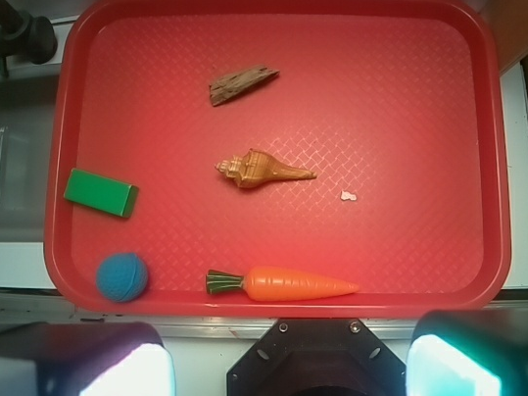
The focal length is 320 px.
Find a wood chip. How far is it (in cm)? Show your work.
Pixel: (243, 84)
Opposite edges: (210, 96), (267, 67)
Span in pixels = √((267 - 210)² + (96 - 67)²) = 64 px
Real span ≈ 6.0 cm
Distance from the camera = focal length · real span / span in pixels = 320 · 6.0 / 64 = 30.0 cm
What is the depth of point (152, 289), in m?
0.280
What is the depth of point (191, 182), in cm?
29.1
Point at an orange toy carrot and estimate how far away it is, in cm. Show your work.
Pixel: (290, 284)
Opposite edges: (206, 284), (356, 284)
Span in pixels = 356 - 206 = 150 px
Real span ≈ 12.6 cm
Distance from the camera = focal length · real span / span in pixels = 320 · 12.6 / 150 = 26.9 cm
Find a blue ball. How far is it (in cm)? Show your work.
Pixel: (123, 276)
Opposite edges: (96, 277), (148, 277)
Span in pixels = 148 - 96 = 52 px
Real span ≈ 4.1 cm
Distance from the camera = focal length · real span / span in pixels = 320 · 4.1 / 52 = 25.2 cm
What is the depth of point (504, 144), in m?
0.280
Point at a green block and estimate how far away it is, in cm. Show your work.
Pixel: (101, 191)
Opposite edges: (96, 209), (105, 178)
Span in pixels = √((105 - 96)² + (209 - 178)²) = 32 px
Real span ≈ 2.8 cm
Distance from the camera = focal length · real span / span in pixels = 320 · 2.8 / 32 = 28.0 cm
